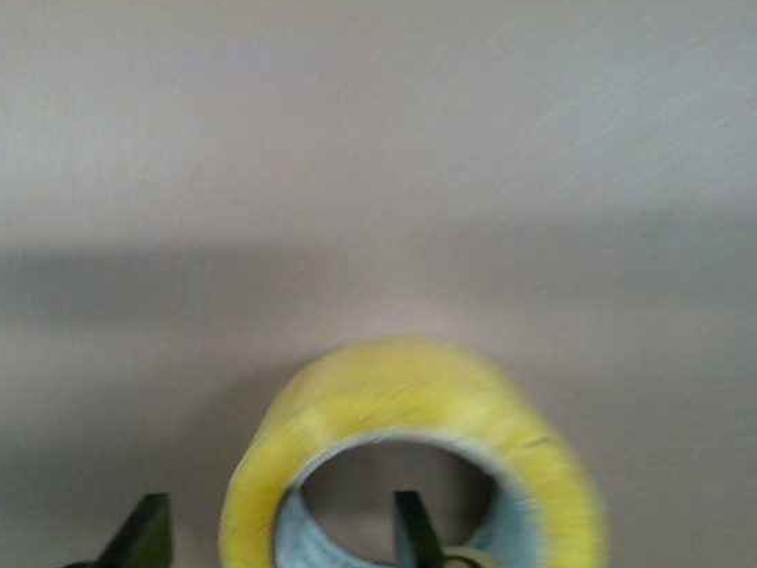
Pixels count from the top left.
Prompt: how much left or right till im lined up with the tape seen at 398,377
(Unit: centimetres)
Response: right: 3.3

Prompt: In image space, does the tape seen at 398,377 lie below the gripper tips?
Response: no

